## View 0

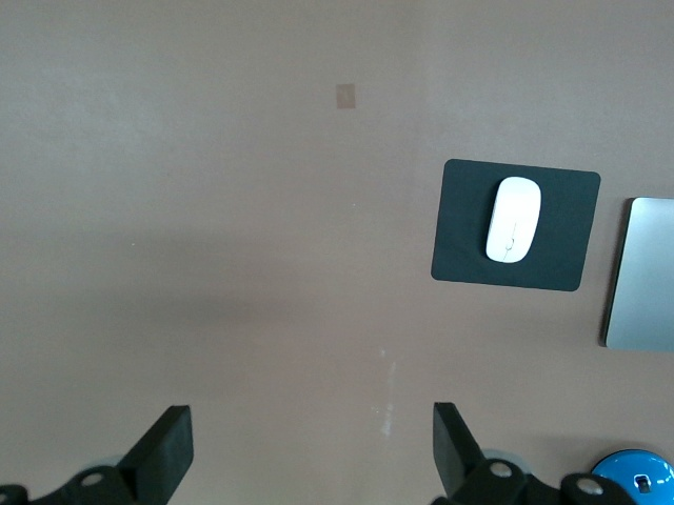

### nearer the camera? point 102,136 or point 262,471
Point 102,136 is in front.

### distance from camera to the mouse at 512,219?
Looks like 520 millimetres.

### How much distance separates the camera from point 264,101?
Around 519 millimetres.

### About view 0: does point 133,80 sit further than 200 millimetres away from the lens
yes

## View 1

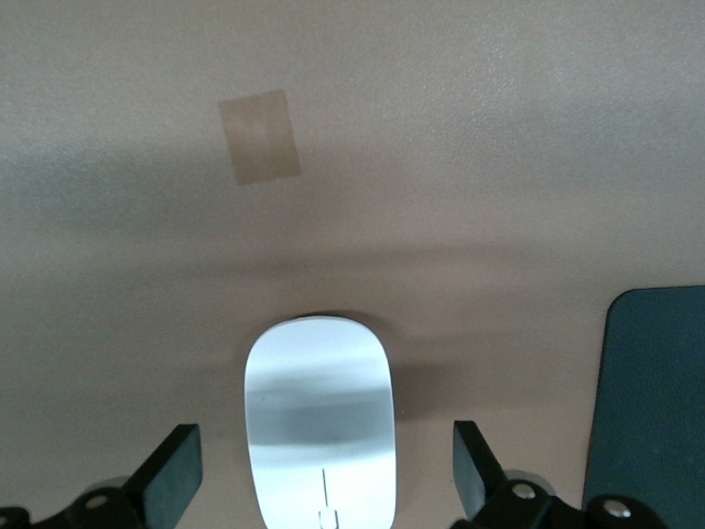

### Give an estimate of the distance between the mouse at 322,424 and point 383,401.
It's about 26 millimetres.

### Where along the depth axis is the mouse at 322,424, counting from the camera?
170 millimetres or so.

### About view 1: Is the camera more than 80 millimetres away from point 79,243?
yes

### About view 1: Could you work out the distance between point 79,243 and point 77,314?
Looks like 30 millimetres.

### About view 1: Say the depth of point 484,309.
176 millimetres or so.

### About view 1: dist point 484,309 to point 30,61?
roughly 188 millimetres

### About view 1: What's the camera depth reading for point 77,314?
It's roughly 171 millimetres from the lens.

